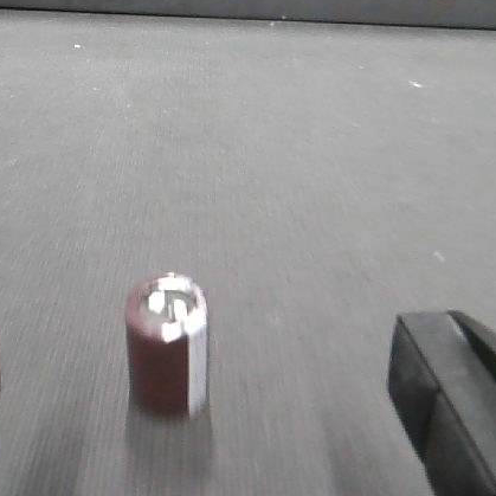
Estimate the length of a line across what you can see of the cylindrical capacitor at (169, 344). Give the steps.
Real size ≈ 2.9 cm
Opposite edges: (128, 346), (207, 343)
Size in the image = √((207 - 128)² + (346 - 343)²) = 79 px
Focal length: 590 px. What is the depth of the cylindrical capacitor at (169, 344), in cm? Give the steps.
Depth = focal length · real size / size in the image = 590 · 2.9 / 79 = 21.7 cm
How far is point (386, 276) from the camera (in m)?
0.297
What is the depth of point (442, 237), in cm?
32.9
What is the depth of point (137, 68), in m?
0.540
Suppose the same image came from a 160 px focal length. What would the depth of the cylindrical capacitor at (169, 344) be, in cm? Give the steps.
Depth = focal length · real size / size in the image = 160 · 2.9 / 79 = 5.9 cm
